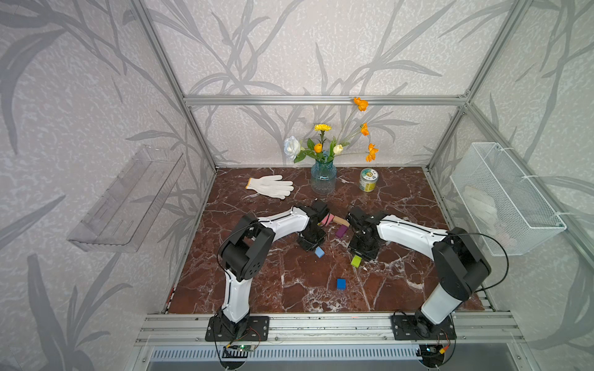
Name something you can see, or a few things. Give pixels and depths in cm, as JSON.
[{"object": "dark blue cube block", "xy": [342, 284], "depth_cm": 84.7}, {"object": "blue glass vase", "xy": [324, 175], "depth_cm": 103.4}, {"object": "aluminium front rail", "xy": [285, 327], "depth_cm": 76.5}]
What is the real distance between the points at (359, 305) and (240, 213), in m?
0.629
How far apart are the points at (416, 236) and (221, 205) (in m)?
0.865
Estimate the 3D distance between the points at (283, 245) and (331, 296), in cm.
27.3
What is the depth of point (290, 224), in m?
0.618
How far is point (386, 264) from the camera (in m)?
0.893
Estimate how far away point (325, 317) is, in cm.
78.7
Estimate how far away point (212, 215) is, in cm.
103.9
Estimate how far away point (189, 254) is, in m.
0.921
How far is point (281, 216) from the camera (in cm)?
61.1
